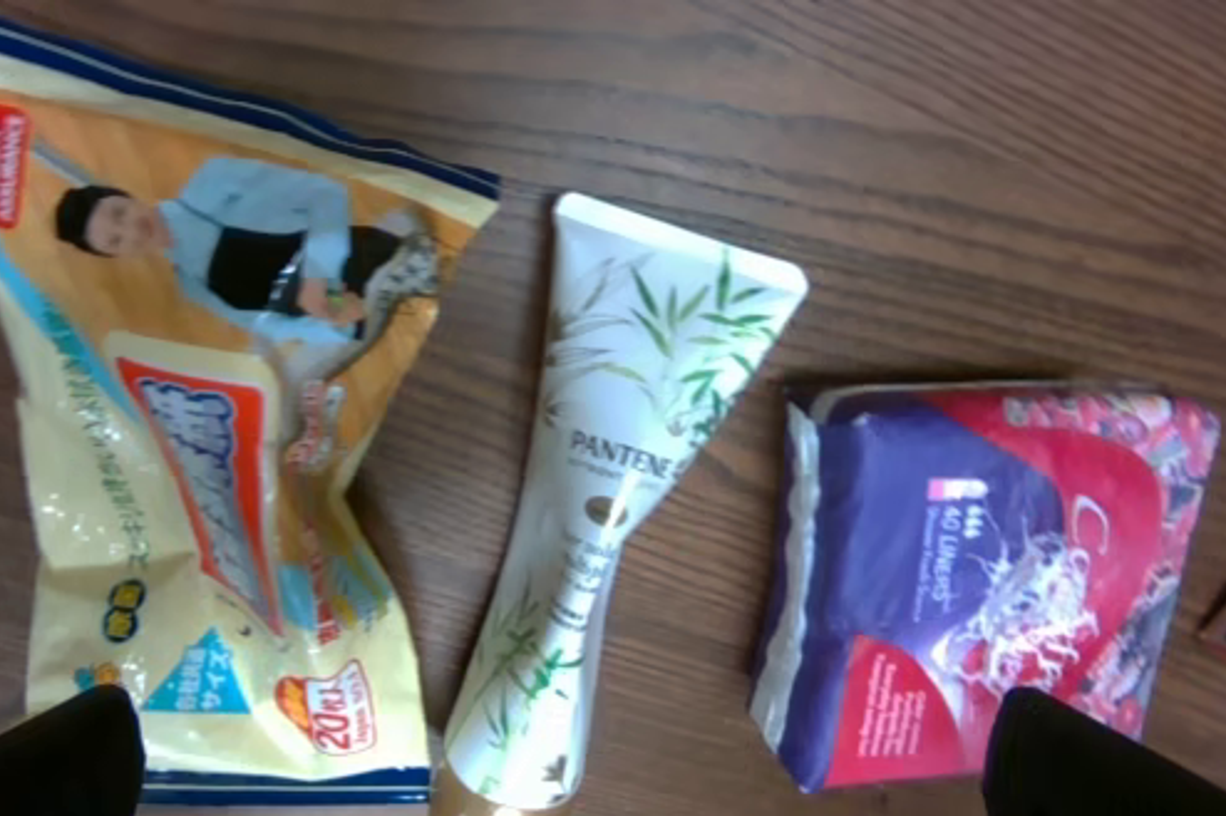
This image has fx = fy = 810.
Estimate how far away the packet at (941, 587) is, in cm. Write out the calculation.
Actual span ≈ 12.6 cm
Opposite edges: (773, 587), (1177, 587)
Span in pixels = 1177 - 773 = 404 px
Distance from the camera = focal length * actual span / span in pixels = 810 * 12.6 / 404 = 25.3 cm
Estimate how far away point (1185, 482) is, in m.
0.24
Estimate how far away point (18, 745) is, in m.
0.08
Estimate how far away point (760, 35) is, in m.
0.24
